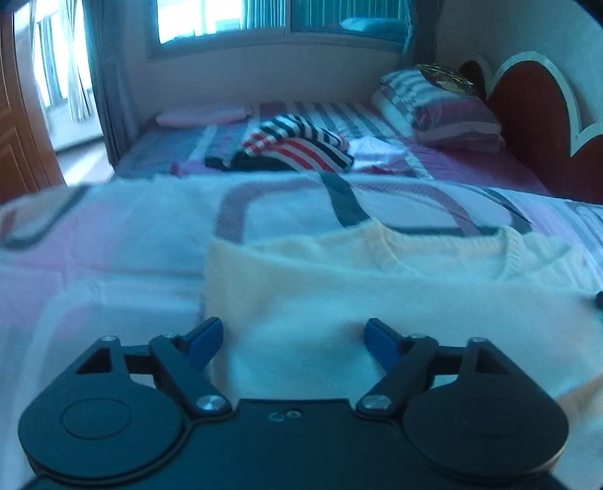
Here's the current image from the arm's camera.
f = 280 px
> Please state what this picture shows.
The picture shows a bedroom in which a robotic gripper is positioned before a cream-colored garment laid on a patterned bed covering.
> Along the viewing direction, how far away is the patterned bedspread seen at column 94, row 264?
19.8 centimeters
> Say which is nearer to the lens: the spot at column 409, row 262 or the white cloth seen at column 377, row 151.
the spot at column 409, row 262
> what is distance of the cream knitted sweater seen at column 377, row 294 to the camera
18.5 centimeters
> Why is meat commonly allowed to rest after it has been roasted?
Resting allows the meat to retain more of its juices when it is carved.
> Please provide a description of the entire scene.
A cream garment lies on a patterned covering in the foreground, with the dark fingers of a gripper in front of it. Behind it is a bed with pillows and a bundle of striped fabric, beside a headboard with pale trim. Curtains and a bright window are visible at the back of the room, and part of a wooden door appears on the left.
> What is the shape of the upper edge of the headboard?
The upper edge of the headboard is scalloped, with rounded arches.
